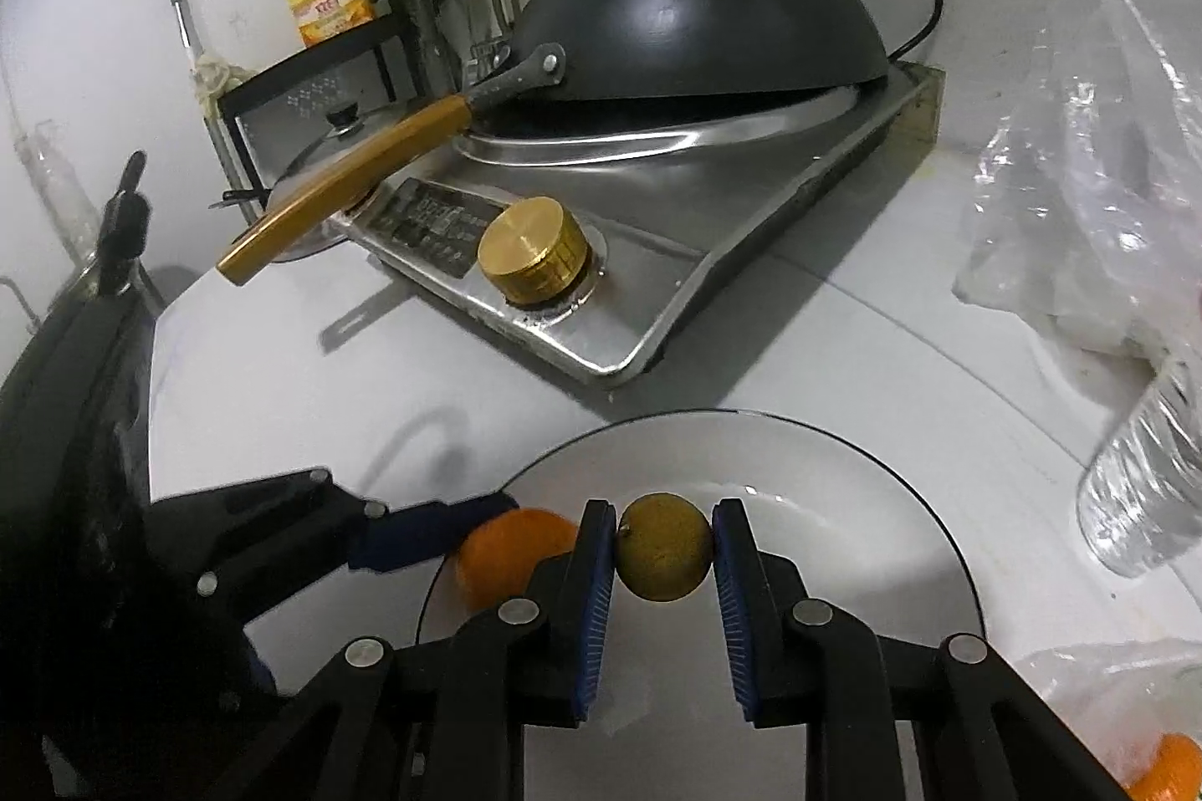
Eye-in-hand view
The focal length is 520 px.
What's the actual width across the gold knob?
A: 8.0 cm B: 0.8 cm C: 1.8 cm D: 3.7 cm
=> D
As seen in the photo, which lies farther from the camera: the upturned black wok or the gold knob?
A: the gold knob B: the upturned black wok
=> B
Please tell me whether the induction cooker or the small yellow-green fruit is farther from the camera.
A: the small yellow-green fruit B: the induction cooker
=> B
